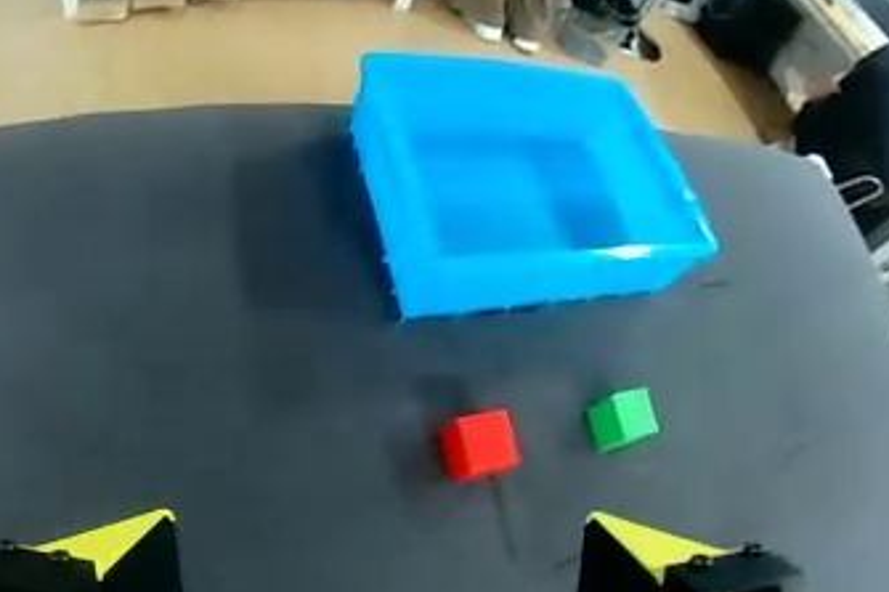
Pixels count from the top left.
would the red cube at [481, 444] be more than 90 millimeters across No
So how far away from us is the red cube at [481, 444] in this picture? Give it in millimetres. Approx. 280 millimeters
